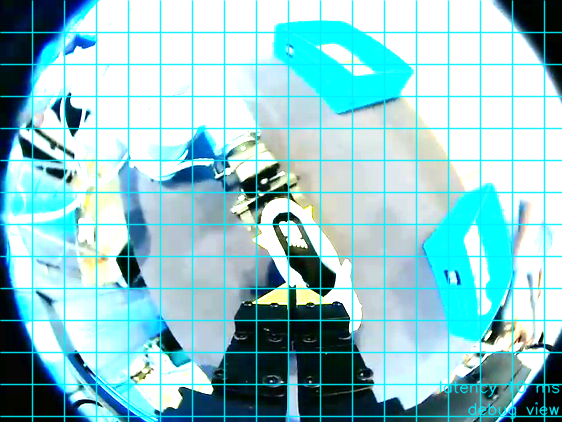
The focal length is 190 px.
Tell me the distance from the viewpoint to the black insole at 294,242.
Around 13.0 in.
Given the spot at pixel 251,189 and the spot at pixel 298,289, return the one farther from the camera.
My answer is the spot at pixel 251,189.
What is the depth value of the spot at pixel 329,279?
About 12.4 in from the camera.
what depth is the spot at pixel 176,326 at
Looks like 12.2 in.
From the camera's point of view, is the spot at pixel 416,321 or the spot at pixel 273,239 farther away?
That's the spot at pixel 416,321.
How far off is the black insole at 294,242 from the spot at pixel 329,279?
3.7 in
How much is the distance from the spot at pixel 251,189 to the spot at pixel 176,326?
Close to 14.3 in.
